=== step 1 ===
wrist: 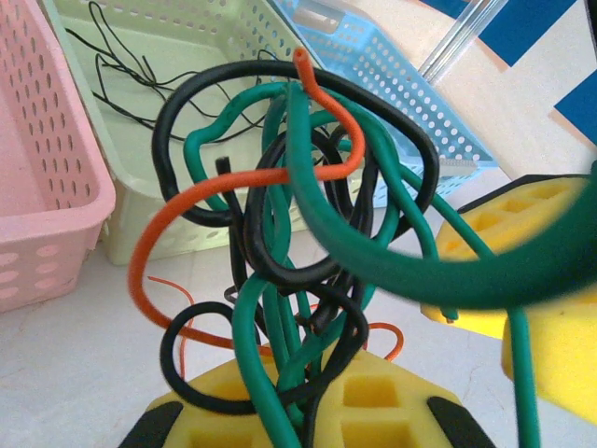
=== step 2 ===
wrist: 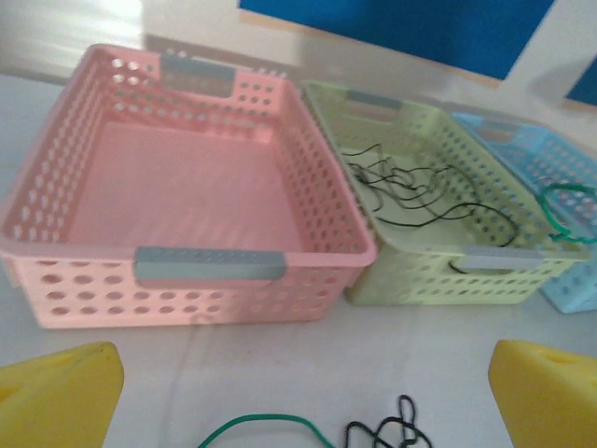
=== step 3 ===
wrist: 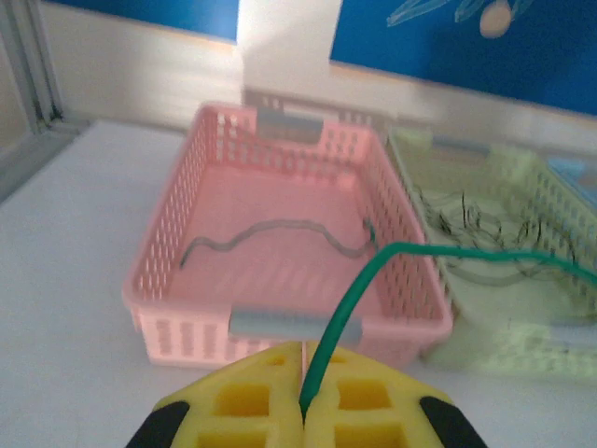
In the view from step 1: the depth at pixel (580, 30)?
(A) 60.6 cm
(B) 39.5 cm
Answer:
A
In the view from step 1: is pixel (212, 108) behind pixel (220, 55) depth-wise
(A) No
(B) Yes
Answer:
A
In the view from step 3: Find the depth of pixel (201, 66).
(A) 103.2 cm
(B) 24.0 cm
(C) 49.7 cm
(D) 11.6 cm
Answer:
C
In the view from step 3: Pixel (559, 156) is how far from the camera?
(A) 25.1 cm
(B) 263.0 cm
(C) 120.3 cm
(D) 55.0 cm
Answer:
D
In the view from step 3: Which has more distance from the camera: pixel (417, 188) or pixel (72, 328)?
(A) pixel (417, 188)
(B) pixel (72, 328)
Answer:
A
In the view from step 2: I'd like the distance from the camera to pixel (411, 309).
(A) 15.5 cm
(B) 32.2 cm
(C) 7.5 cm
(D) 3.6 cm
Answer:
B
